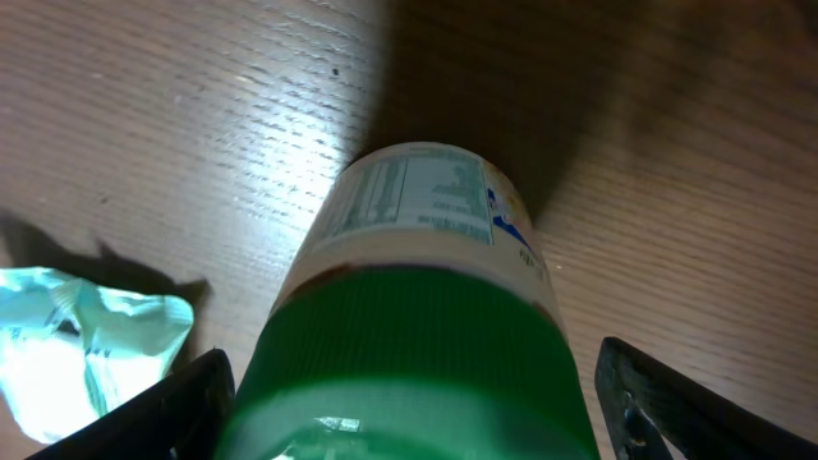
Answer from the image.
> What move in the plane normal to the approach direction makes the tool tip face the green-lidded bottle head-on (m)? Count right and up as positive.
(0.002, 0.031)
